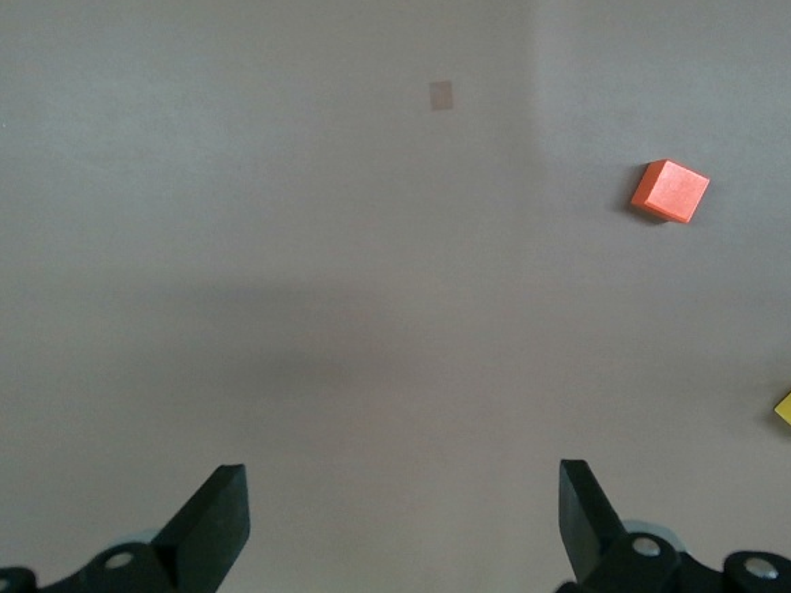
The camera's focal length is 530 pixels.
Q: What would you say the width of the red block at <670, 191> is in cm?
A: About 6.0 centimetres, judging by the image.
Q: How far off is the red block at <670, 191> from whoever took this picture in cm?
A: About 51.9 centimetres from the camera.
